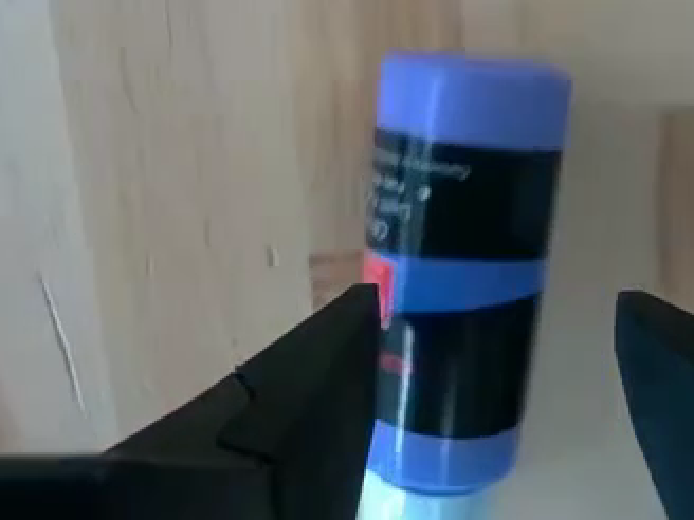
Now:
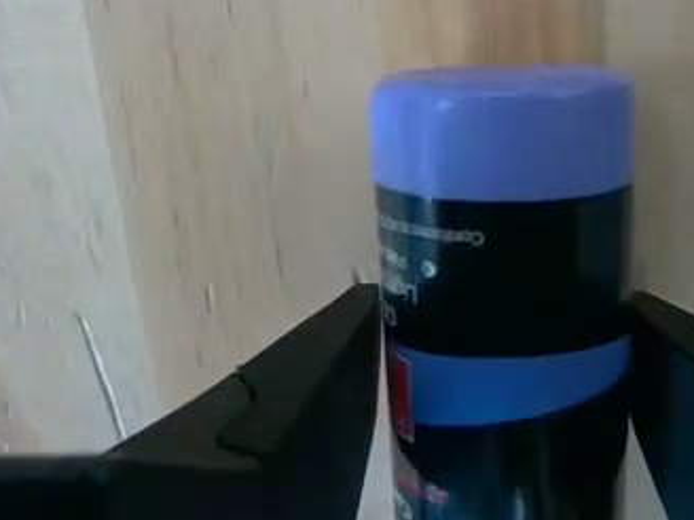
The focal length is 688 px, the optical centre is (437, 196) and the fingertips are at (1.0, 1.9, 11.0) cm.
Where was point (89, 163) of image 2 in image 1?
[52, 153]
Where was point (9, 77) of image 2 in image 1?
out of view
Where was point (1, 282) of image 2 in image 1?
out of view
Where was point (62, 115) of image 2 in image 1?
[31, 115]
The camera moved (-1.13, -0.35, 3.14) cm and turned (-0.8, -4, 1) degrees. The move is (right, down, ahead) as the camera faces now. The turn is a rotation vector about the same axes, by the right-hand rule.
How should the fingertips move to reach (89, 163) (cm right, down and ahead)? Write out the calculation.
Same point in image 1: (52, 153)
Lens distortion: small
Without the rotation = (52, 153) rotated by (0.8, 4, -1) degrees = (112, 151)
Shift in x = 112 - 89 = 23 px
Pixels from centre = 112 - 437 = -325 px
Depth = (focal length * move right - pixels from centre * move ahead) / shift = (688 * (-1.13) - (-325) * 3.14) / 23 = (-777.44 - (-1020.5)) / 23 = 243.06 / 23 = 10.6 cm
Right of the camera = (x - centre x) * depth / focal length = (89 - 437) * 10.6 / 688 = -5.4 cm
Down from the camera = (y - centre y) * depth / focal length = (163 - 196) * 10.6 / 688 = -0.5 cm
Offset = (right, down, depth) - fingertips = (-5.4, -0.5, 10.6) - (1.0, 1.9, 11.0) = (-6.4, -2.4, -0.4) cm
Between the fingers? no
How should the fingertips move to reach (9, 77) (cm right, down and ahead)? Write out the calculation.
Same point in image 1: out of view, so can't triangulate
Depth ≈ 10.4 cm
Right of the camera = (x - centre x) * depth / focal length = (9 - 437) * 10.4 / 688 = -6.5 cm
Down from the camera = (y - centre y) * depth / focal length = (77 - 196) * 10.4 / 688 = -1.8 cm
Offset = (right, down, depth) - fingertips = (-6.5, -1.8, 10.4) - (1.0, 1.9, 11.0) = (-7.5, -3.7, -0.6) cm
Between the fingers? no
